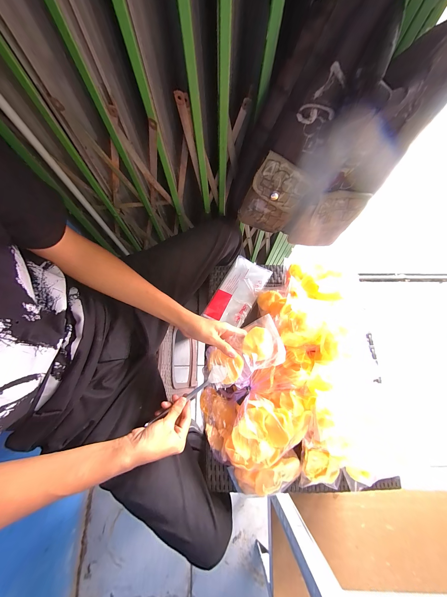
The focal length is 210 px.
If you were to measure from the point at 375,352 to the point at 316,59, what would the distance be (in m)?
0.60

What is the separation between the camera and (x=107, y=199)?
0.56m

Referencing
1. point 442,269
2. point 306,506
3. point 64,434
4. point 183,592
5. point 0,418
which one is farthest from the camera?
point 442,269

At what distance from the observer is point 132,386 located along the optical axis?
0.44 meters

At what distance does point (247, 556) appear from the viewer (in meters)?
0.76

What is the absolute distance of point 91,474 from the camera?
0.29 meters

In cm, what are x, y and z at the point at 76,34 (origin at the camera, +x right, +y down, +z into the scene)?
(-20.7, -37.2, 29.7)

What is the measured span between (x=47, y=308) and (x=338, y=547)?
0.95 m

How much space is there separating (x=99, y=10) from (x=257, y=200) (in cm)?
36.9

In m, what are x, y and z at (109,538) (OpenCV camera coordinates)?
(-0.414, 0.871, 0.766)

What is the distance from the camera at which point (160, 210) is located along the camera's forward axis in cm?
63.4

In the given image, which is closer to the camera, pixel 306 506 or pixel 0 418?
pixel 0 418

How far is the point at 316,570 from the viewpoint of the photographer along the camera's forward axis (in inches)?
14.41

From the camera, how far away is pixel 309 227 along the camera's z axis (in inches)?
17.59

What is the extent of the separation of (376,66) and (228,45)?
0.647 ft

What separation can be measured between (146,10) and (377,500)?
124.7 centimetres

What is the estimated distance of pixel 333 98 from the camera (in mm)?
307

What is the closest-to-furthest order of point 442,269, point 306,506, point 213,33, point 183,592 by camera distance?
point 213,33, point 306,506, point 183,592, point 442,269

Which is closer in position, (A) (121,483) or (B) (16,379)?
(B) (16,379)

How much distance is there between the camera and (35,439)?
0.34 m

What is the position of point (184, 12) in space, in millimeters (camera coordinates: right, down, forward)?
(-50, -365, 269)

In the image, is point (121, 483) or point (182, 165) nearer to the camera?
point (121, 483)

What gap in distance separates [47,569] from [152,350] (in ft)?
2.45
